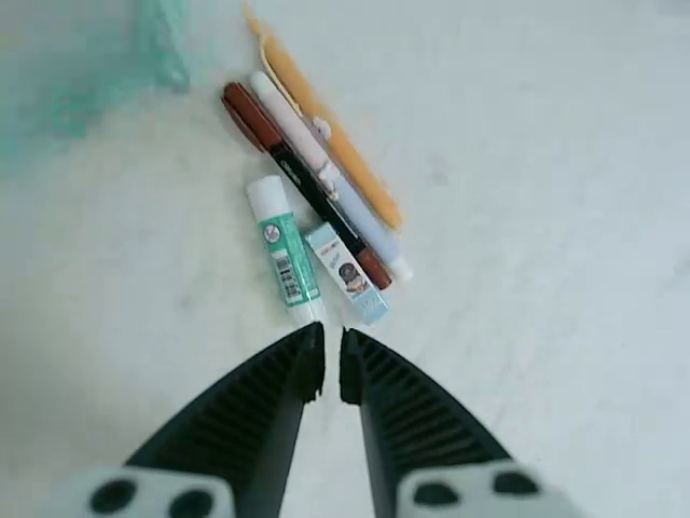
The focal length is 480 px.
Distance of the spot at (633, 372) from the lens?
Answer: 324 millimeters
Distance of the spot at (238, 382) from the lens?
Answer: 105 millimeters
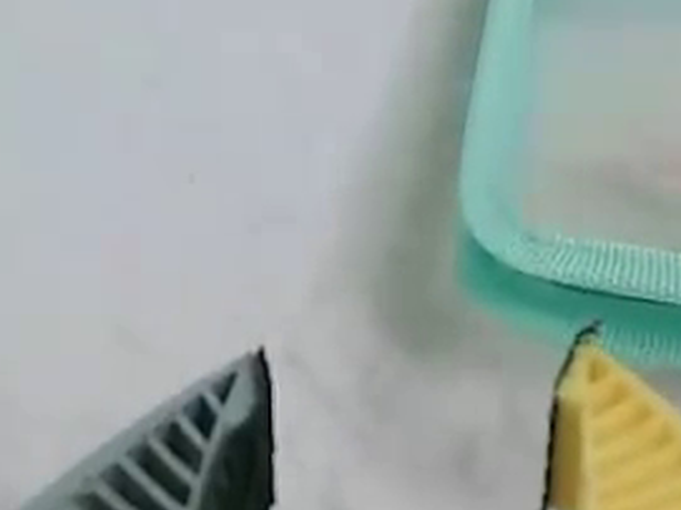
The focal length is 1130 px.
Distance of the spot at (332, 126) from the lens?
Answer: 270 millimeters
Distance of the spot at (96, 3) from the lens?
Answer: 299 millimeters
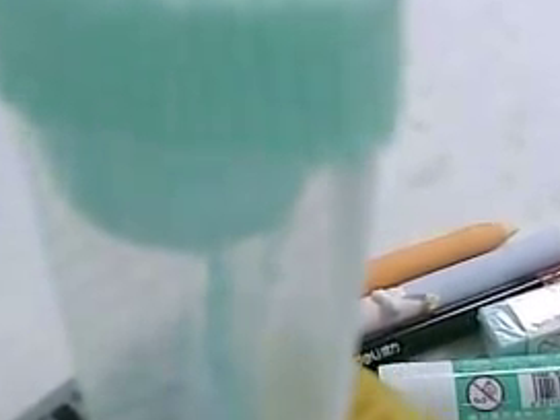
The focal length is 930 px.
Distance of the spot at (369, 316) from the lens?
Answer: 297 millimeters
Distance of the spot at (505, 260) from the lens?
Answer: 312 millimeters
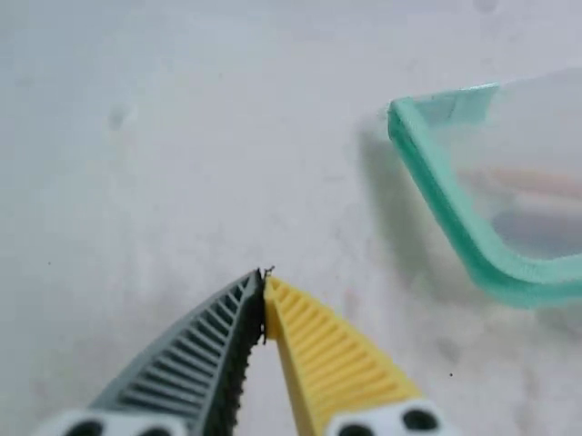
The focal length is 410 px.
Distance of the spot at (438, 84) from the lens?
Answer: 269 millimeters
Distance of the spot at (501, 151) from the lens?
Answer: 233 millimeters
